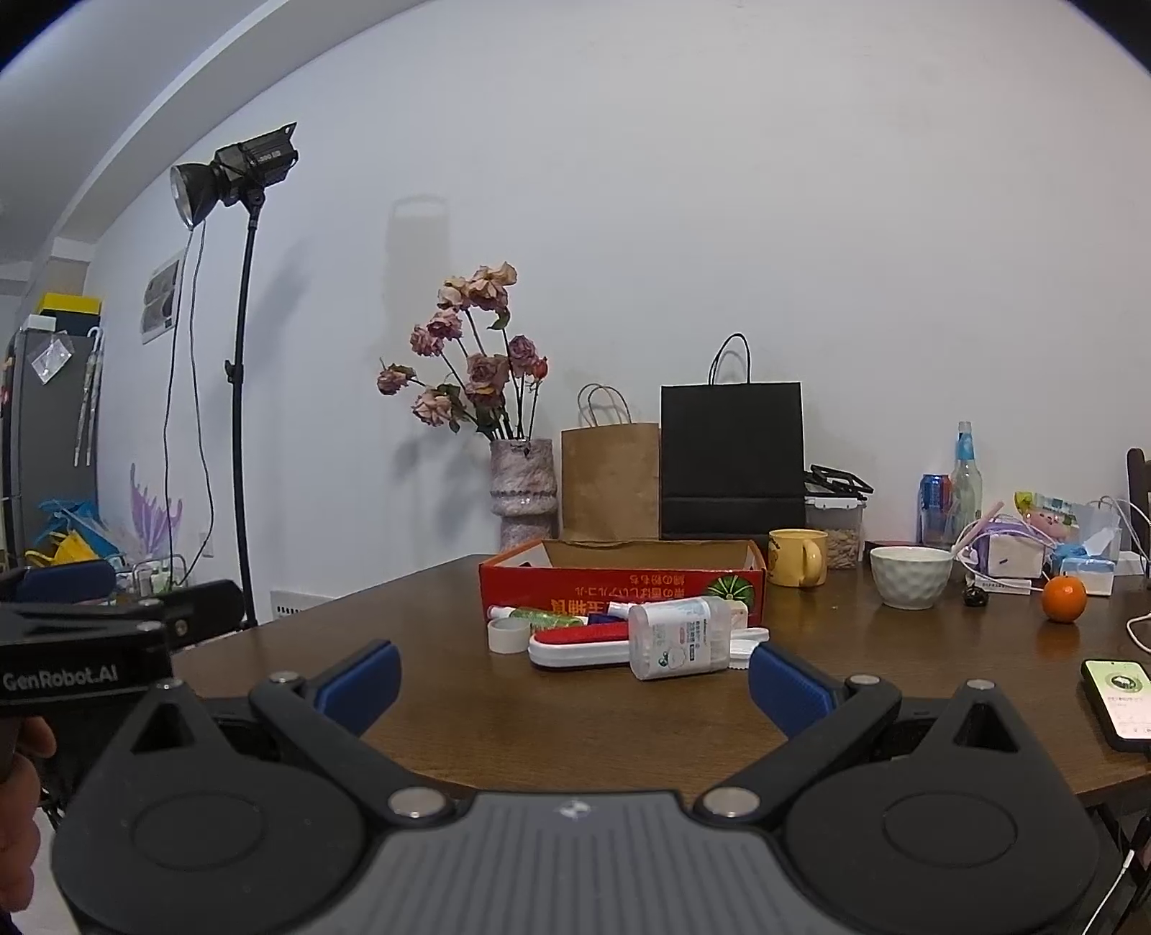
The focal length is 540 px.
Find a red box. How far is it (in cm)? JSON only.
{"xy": [557, 576], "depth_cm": 61.0}
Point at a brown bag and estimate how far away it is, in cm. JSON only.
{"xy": [609, 462], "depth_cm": 102.4}
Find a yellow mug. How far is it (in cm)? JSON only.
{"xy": [797, 553], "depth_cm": 74.8}
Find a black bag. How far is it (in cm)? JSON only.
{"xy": [729, 439], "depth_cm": 89.8}
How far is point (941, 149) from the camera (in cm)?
75.3
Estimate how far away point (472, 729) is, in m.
0.366
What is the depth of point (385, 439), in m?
1.260
